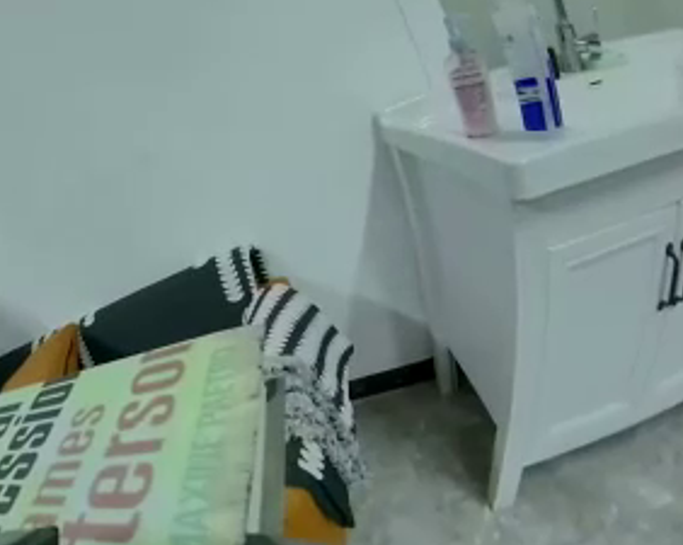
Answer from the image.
Taking depth into account, what's the distance between pixel x=446, y=228 and pixel x=379, y=330 (centimetres)? No need to be exact.
Answer: 42 cm.
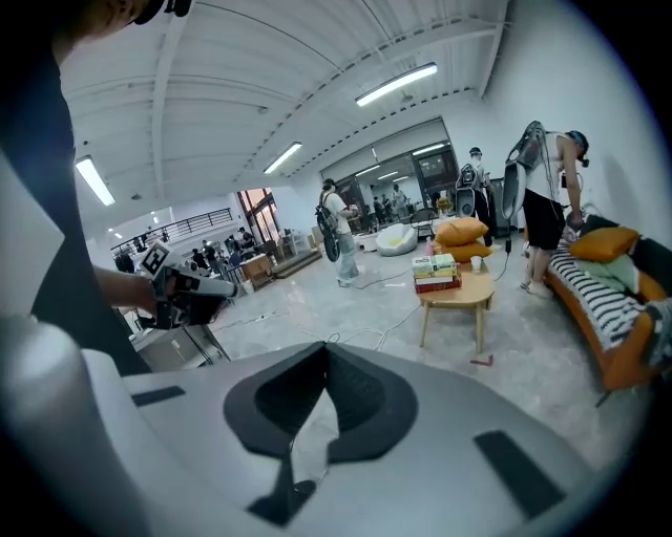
Taking depth into account, what's the distance between pixel x=244, y=242 and pixel x=332, y=132 (centimetres)? No need to be exact.
Answer: 407 cm.
